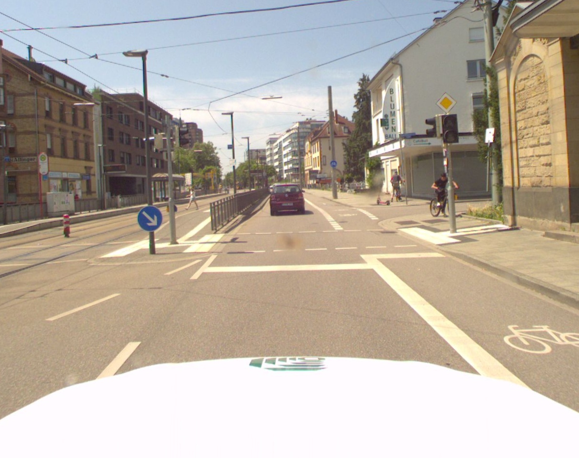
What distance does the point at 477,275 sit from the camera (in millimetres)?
7523

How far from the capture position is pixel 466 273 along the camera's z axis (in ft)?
25.1

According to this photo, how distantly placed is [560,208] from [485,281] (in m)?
4.28

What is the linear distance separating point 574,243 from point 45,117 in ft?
158

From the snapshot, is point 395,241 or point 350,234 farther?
point 350,234

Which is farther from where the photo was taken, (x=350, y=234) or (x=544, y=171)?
(x=350, y=234)

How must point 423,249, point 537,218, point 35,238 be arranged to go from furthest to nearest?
1. point 35,238
2. point 537,218
3. point 423,249

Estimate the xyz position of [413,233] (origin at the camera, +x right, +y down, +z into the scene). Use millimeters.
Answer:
(3514, 71, 13365)

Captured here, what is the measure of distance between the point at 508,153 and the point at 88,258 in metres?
10.9

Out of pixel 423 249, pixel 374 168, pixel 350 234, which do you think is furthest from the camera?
pixel 374 168

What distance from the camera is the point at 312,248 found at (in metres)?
10.9

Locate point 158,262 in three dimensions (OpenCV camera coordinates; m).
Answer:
(-2.78, 0.67, 9.93)

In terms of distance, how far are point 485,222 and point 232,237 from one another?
24.2 ft

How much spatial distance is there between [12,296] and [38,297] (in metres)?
0.59

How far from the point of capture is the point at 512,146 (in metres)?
12.0

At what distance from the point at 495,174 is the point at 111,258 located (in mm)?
11699

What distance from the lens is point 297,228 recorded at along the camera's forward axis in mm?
15710

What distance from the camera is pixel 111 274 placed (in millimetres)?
8502

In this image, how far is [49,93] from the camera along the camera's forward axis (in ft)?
150

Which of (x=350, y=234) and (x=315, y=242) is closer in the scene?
(x=315, y=242)

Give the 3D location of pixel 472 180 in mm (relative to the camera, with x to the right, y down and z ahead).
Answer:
(10715, -2902, 27517)

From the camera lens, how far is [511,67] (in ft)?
38.5

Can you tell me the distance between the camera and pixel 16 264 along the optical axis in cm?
1086
